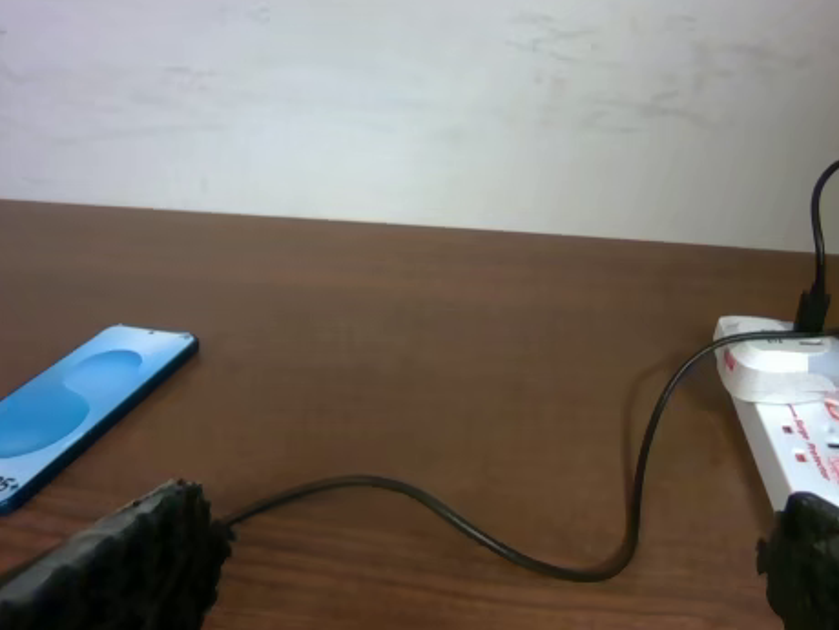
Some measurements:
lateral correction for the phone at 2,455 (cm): 26.7 left
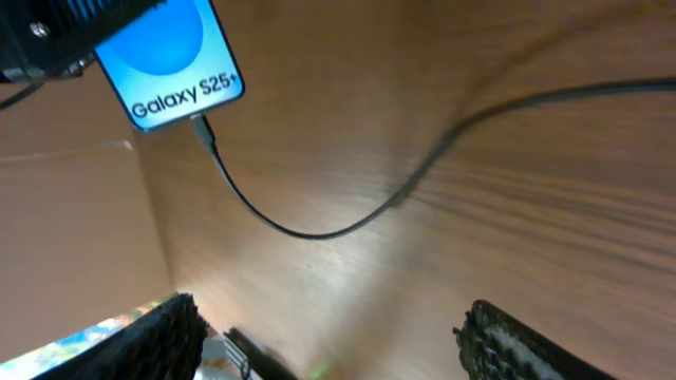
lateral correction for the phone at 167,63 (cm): 10.0 left
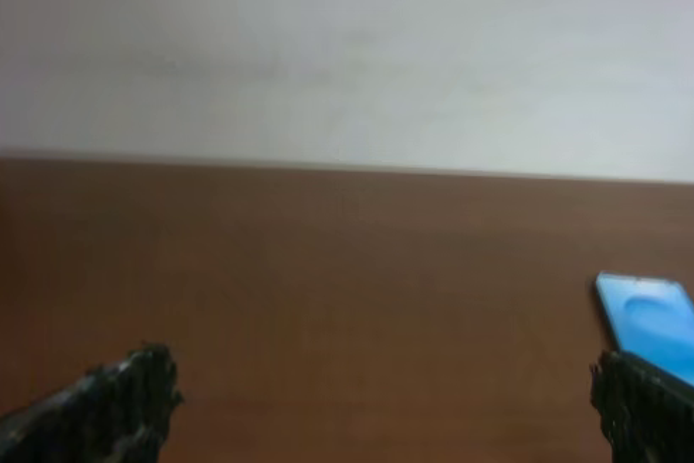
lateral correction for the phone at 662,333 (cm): 21.2 right
